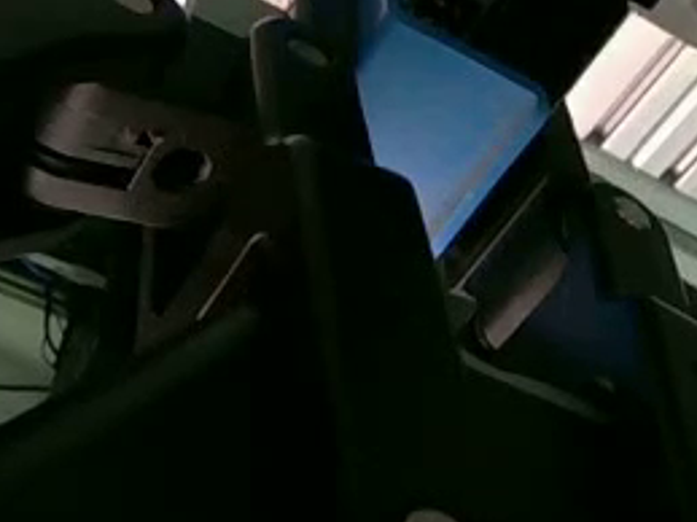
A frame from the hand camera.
farthest of the surface at (496, 65) and the surface at (117, 1): the surface at (496, 65)
the surface at (33, 453) or the surface at (553, 413) in front: the surface at (33, 453)
estimated depth of the surface at (82, 407): 72 millimetres
